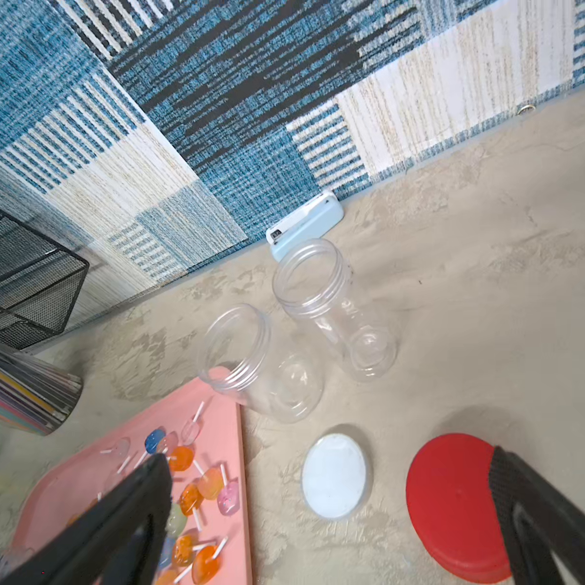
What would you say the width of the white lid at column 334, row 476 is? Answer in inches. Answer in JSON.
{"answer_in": 2.2}

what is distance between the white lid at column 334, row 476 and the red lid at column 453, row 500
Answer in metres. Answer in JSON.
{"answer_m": 0.091}

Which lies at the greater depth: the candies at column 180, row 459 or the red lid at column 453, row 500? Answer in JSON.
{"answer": "candies"}

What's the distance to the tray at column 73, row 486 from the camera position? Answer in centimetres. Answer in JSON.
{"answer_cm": 38.0}

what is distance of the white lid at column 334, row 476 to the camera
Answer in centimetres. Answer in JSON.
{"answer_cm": 24.7}

